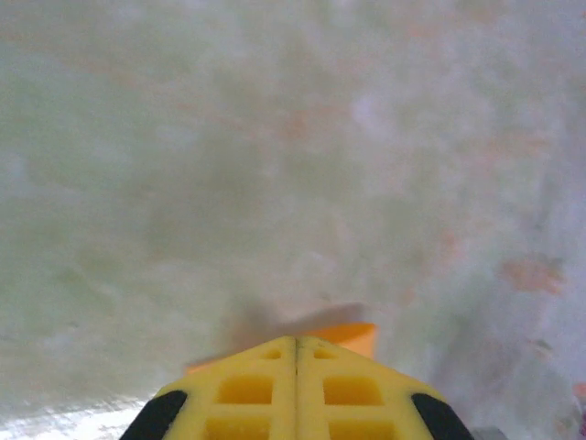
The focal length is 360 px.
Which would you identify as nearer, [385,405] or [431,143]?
[385,405]

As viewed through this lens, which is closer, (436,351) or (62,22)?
(62,22)

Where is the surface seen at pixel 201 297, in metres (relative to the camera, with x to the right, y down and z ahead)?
(-0.033, 0.028, 0.130)

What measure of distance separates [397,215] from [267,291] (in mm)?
89

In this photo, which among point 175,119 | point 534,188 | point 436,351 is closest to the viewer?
point 175,119

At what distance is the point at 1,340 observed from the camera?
0.096 meters

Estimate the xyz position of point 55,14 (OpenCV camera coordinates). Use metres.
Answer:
(-0.063, -0.054, 0.094)

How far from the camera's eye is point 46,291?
10.0 cm

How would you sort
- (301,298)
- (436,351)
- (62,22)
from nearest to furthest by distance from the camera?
(62,22)
(301,298)
(436,351)

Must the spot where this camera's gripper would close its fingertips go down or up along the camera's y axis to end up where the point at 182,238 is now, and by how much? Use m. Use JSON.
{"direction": "up", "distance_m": 0.023}

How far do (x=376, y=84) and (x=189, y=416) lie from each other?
0.161 m

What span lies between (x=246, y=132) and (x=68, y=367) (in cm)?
9.5

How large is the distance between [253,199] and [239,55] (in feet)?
0.170

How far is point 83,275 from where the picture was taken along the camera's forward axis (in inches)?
4.17

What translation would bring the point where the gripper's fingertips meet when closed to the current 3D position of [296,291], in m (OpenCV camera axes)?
(0.000, 0.001, 0.063)

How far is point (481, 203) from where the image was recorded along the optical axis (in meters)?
0.255

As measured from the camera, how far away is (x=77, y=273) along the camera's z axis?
0.105 m

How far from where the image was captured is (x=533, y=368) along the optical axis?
0.377 m

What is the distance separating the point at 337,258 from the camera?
17.1 centimetres

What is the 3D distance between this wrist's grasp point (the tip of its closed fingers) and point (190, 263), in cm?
5.0

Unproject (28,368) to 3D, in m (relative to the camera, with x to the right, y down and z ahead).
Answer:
(-0.074, 0.042, 0.100)

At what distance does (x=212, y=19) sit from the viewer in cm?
12.0

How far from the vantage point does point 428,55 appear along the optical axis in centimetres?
19.5

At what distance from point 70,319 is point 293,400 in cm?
7.9

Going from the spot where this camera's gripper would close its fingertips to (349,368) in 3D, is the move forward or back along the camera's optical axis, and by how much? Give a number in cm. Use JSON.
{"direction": "back", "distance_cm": 2.3}

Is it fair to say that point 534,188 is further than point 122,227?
Yes

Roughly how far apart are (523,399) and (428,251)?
27.3 cm
